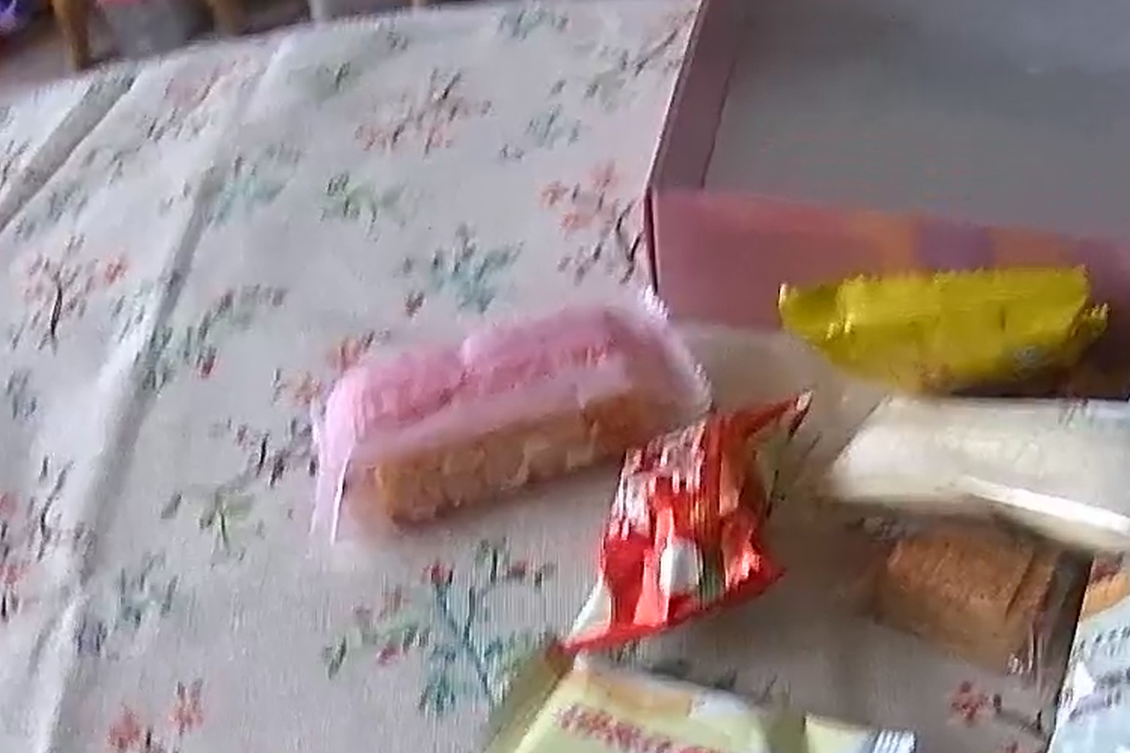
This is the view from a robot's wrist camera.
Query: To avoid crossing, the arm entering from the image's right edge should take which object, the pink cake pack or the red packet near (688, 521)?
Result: The red packet.
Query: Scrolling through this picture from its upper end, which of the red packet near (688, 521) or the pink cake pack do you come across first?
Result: The pink cake pack.
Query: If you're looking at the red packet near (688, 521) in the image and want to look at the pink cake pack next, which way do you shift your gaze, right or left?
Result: Left.
